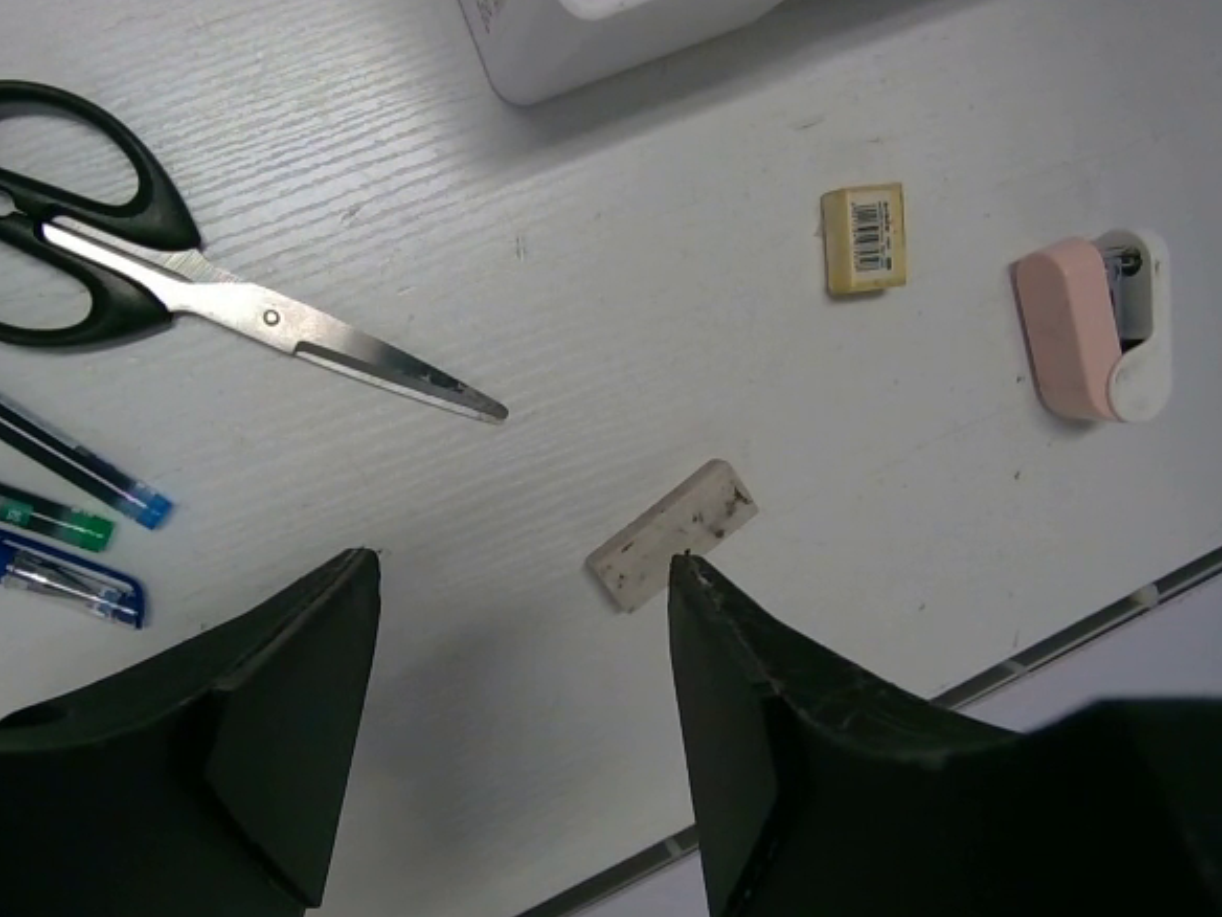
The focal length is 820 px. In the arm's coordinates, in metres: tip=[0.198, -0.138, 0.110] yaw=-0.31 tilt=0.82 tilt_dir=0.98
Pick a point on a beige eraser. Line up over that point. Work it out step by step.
Beige eraser: pixel (706, 507)
Going straight down, the gripper lands at: (437, 498)
Offset right in the picture ≈ 0.082 m
Offset up in the picture ≈ -0.004 m
Picture right, in the arm's axes = (cos(yaw), sin(yaw)) = (cos(-0.31), sin(-0.31)) = (0.952, -0.305)
Picture up, in the arm's axes = (-sin(yaw), cos(yaw)) = (0.305, 0.952)
Move = offset right × picture right + offset up × picture up = 0.082 × (0.952, -0.305) + (-0.004) × (0.305, 0.952) = (0.077, -0.029) m
Target = tip + move = (0.198, -0.138) + (0.077, -0.029) = (0.275, -0.167) m
Distance to move = √(0.077² + (-0.029)²) = 0.082 m
Lined up to begin with (within 0.02 m)? 0.082 ≥ 0.02, so no
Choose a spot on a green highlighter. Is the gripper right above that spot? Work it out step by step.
Green highlighter: pixel (97, 532)
Going straight down, the gripper lands at: (437, 498)
Offset right in the picture ≈ -0.093 m
Offset up in the picture ≈ -0.006 m
Picture right, in the arm's axes = (cos(yaw), sin(yaw)) = (cos(-0.31), sin(-0.31)) = (0.952, -0.305)
Picture up, in the arm's axes = (-sin(yaw), cos(yaw)) = (0.305, 0.952)
Move = offset right × picture right + offset up × picture up = -0.093 × (0.952, -0.305) + (-0.006) × (0.305, 0.952) = (-0.090, 0.023) m
Target = tip + move = (0.198, -0.138) + (-0.090, 0.023) = (0.108, -0.115) m
Distance to move = √((-0.090)² + 0.023²) = 0.093 m
Lined up (within 0.02 m)? 0.093 ≥ 0.02, so no
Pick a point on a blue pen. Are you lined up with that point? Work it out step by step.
Blue pen: pixel (9, 560)
Going straight down, the gripper lands at: (437, 498)
Offset right in the picture ≈ -0.115 m
Offset up in the picture ≈ -0.012 m
Picture right, in the arm's axes = (cos(yaw), sin(yaw)) = (cos(-0.31), sin(-0.31)) = (0.952, -0.305)
Picture up, in the arm's axes = (-sin(yaw), cos(yaw)) = (0.305, 0.952)
Move = offset right × picture right + offset up × picture up = -0.115 × (0.952, -0.305) + (-0.012) × (0.305, 0.952) = (-0.113, 0.024) m
Target = tip + move = (0.198, -0.138) + (-0.113, 0.024) = (0.085, -0.114) m
Distance to move = √((-0.113)² + 0.024²) = 0.116 m
Lined up (within 0.02 m)? 0.116 ≥ 0.02, so no
